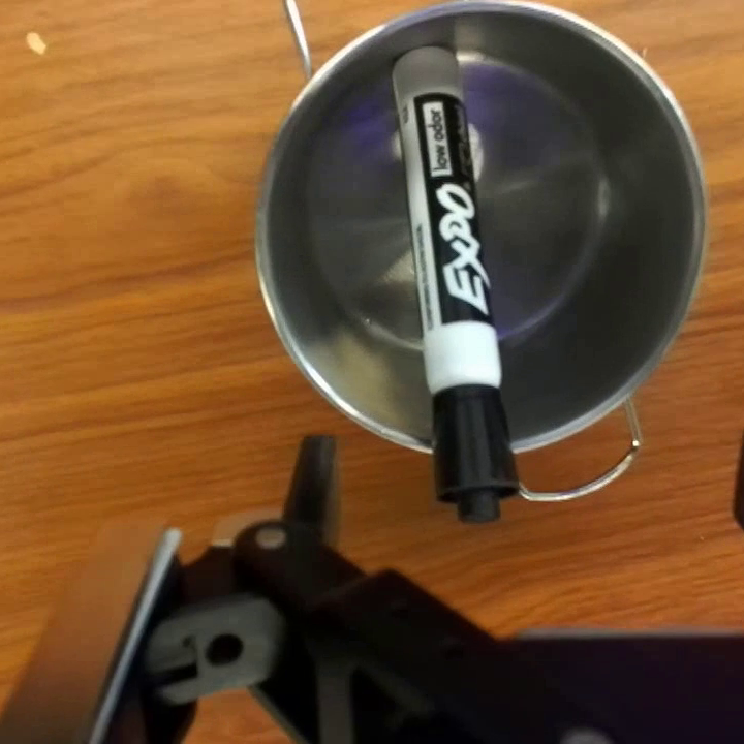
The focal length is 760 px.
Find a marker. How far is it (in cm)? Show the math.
Location: (464, 370)
Edge pixels: (417, 289), (488, 279)
Span in pixels = √((488 - 417)² + (289 - 279)²) = 72 px
Real span ≈ 1.8 cm
Distance from the camera = focal length × real span / span in pixels = 760 × 1.8 / 72 = 19.0 cm
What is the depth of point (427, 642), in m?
0.085
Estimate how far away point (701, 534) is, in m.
0.261
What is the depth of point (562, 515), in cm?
25.8
